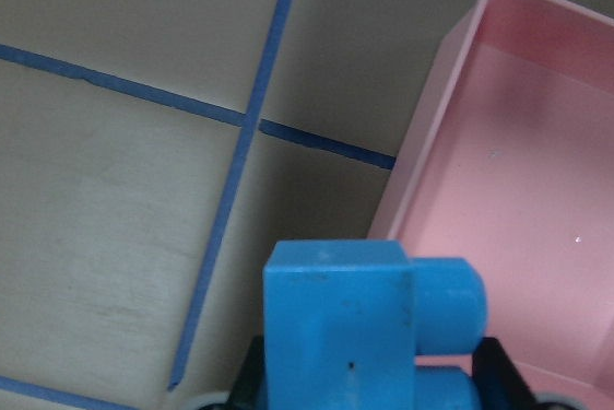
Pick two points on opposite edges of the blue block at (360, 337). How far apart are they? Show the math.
Physical size: about 5.7 cm
Edge pixels: (263, 337), (482, 337)
Size in the image = 482 - 263 = 219 px
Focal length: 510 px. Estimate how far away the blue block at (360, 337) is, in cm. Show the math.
Depth = focal length * physical size / size in the image = 510 * 5.7 / 219 = 13.3 cm
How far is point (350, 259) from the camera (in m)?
0.129
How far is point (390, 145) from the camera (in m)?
0.379
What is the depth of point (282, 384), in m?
0.124
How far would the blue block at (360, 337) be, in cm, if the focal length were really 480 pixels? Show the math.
Depth = focal length * physical size / size in the image = 480 * 5.7 / 219 = 12.5 cm
